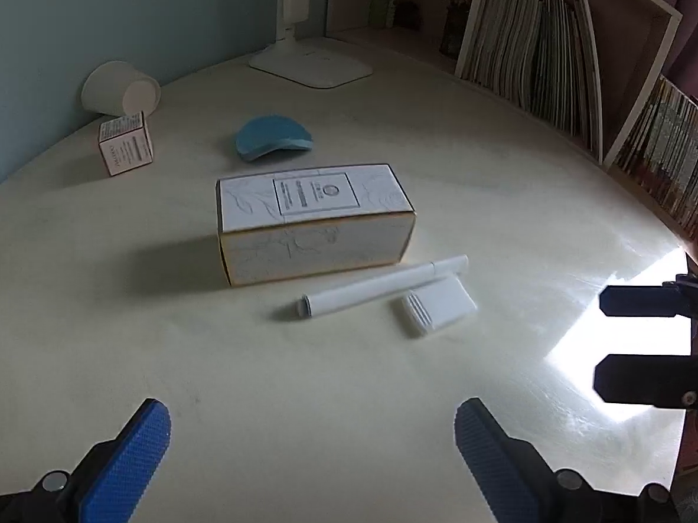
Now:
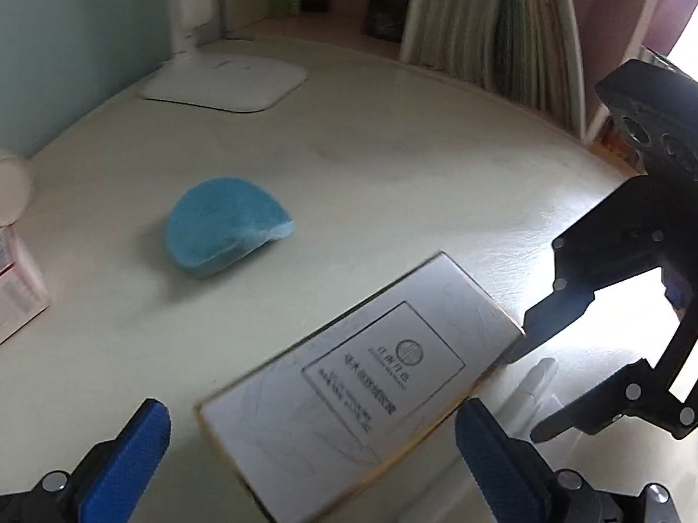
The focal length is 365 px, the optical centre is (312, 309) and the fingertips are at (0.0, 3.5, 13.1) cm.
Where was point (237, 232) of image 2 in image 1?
[276, 140]
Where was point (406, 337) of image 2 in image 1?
[333, 185]
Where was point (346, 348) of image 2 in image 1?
[299, 179]
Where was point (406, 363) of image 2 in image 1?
[325, 193]
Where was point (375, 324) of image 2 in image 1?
[320, 175]
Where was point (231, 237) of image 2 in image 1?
[272, 142]
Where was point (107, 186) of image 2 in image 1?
[208, 111]
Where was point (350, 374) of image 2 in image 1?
[294, 186]
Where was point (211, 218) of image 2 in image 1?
[264, 132]
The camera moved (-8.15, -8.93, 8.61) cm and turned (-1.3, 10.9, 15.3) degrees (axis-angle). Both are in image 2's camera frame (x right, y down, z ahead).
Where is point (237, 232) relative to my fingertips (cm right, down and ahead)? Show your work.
Same point in image 1: (276, 140)
Lens distortion: too large to triangulate
Estimated depth ≈ 18.3 cm
Right of the camera ≈ -3.9 cm
Down from the camera ≈ -4.0 cm
From the fingertips = (right, down, depth) - fingertips = (-3.9, -4.0, 18.3) - (0.0, 3.5, 13.1) = (-3.9, -7.5, 5.2) cm
Between the fingers? no
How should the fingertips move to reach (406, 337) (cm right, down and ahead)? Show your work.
Same point in image 1: (333, 185)
Lens distortion: small
Corrected for the turn = (333, 185) rotated by (1.3, -10.9, -15.3) degrees = (228, 182)
Disparity in x = 228 - 406 = -178 px
Pixels from centre = 228 - 312 = -84 px
Depth = (focal length · move right - pixels from centre · move ahead) / disparity = (365 · (-8.15) - (-84) · 8.61) / (-178) = (-2974.75 - (-723.24)) / (-178) = -2251.51 / (-178) = 12.6 cm
Right of the camera = (x - centre x) · depth / focal length = (406 - 312) · 12.6 / 365 = 3.2 cm
Down from the camera = (y - centre y) · depth / focal length = (337 - 309) · 12.6 / 365 = 1.0 cm
From the fingertips = (right, down, depth) - fingertips = (3.2, 1.0, 12.6) - (0.0, 3.5, 13.1) = (3.2, -2.5, -0.5) cm
Between the fingers? no
